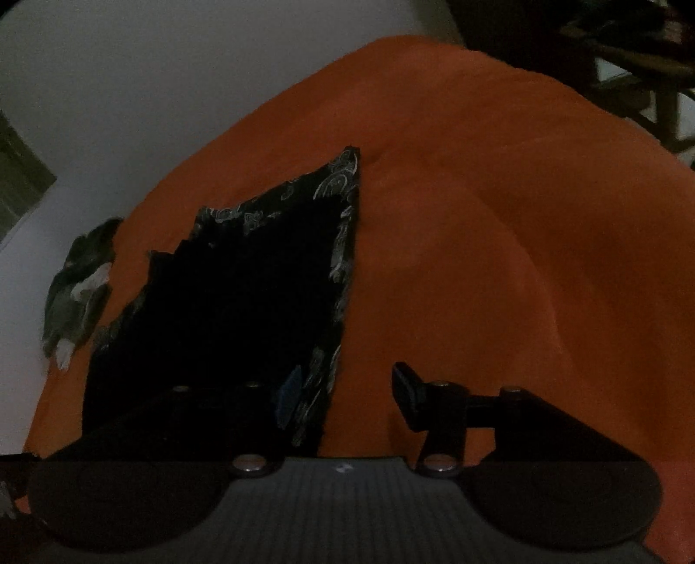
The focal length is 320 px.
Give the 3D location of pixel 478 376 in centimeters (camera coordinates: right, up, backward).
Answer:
(8.1, -5.0, -19.3)

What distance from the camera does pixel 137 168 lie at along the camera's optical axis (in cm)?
110.4

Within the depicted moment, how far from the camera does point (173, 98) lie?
95.0 centimetres

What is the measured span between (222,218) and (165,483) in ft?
1.630

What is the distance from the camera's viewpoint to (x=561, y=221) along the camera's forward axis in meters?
0.220

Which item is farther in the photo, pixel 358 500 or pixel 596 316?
pixel 596 316

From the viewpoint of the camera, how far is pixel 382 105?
483 millimetres

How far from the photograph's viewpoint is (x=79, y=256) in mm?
845

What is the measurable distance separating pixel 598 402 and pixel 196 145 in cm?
141.4

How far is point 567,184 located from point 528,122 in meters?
0.125

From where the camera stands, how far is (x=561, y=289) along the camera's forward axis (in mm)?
194

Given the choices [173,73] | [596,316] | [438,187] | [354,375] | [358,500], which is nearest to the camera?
[358,500]

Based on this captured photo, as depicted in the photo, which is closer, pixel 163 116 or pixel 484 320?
pixel 484 320

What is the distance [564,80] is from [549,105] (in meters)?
0.662

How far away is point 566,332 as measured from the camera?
6.99 inches

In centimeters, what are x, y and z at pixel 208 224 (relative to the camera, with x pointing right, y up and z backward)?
(-23.0, 11.8, -47.7)

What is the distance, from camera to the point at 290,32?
881 millimetres

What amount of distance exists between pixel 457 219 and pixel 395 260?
68 millimetres

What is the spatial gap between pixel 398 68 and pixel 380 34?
2.140 feet

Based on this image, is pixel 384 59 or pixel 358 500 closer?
pixel 358 500

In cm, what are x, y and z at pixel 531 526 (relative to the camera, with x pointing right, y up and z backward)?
(2.8, -3.6, -3.6)

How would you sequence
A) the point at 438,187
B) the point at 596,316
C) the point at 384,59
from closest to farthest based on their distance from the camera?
the point at 596,316 → the point at 438,187 → the point at 384,59

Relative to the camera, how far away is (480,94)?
36.7cm
